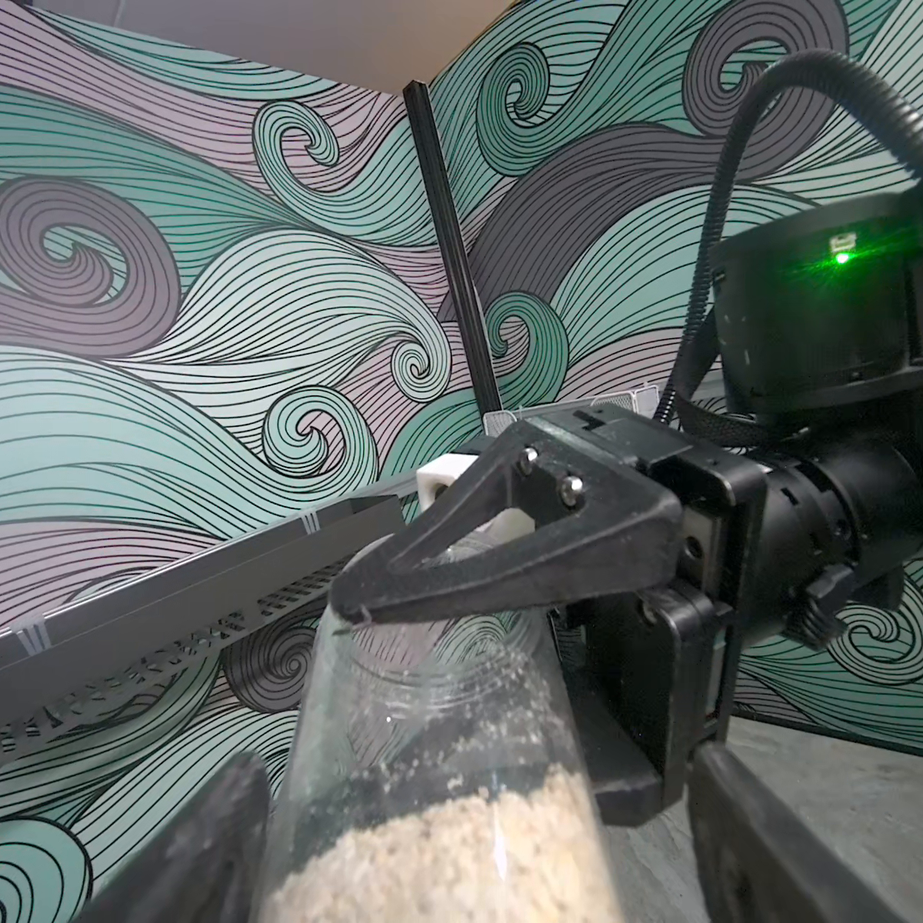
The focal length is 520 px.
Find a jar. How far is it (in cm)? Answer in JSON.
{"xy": [436, 815], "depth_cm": 8.3}
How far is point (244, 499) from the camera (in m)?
0.624
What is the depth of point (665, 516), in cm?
11.2
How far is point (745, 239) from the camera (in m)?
0.173
